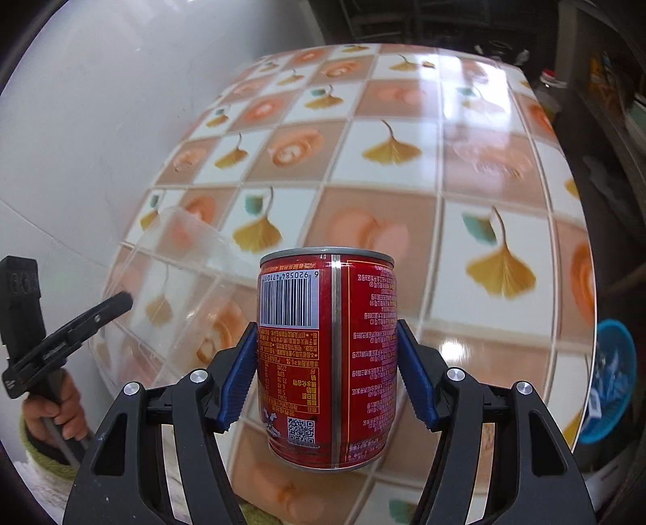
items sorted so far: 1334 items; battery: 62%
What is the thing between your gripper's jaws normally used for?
It is normally used to hold a drink or food.
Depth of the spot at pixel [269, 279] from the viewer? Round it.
3 inches
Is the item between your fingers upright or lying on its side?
It is upright.
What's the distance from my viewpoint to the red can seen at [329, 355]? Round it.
3 inches
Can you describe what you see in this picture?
A black gripper with blue pads is around a red can above a table with a checked pattern of ginkgo leaves and tan squares, while a person's hand holds another black device at the left.
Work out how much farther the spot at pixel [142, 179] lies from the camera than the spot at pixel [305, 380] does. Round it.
11 inches
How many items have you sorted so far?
1334 items
